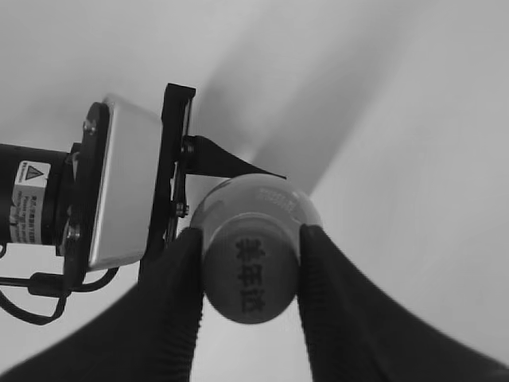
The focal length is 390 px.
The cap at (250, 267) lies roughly 0.8 cm from the fingertips.
